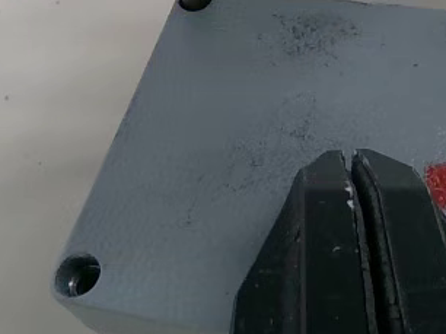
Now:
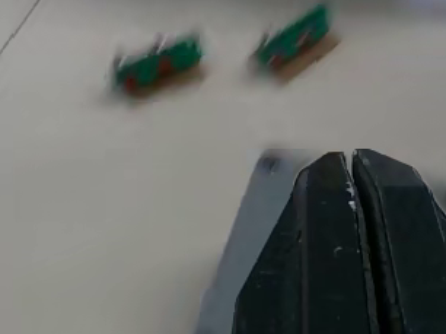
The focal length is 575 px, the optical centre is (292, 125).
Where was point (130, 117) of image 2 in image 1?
out of view
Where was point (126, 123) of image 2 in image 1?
out of view
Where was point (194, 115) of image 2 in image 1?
out of view
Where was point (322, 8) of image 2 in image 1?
out of view
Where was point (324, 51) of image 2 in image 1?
out of view
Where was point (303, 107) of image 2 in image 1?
out of view
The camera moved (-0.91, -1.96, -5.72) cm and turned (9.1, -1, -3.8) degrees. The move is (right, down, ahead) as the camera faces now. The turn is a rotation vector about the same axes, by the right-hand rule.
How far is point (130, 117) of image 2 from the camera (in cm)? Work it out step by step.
Match in image 1: out of view, so can't triangulate
Depth: about 28.0 cm
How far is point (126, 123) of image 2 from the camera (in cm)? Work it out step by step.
Match in image 1: out of view, so can't triangulate
Depth: about 27.7 cm
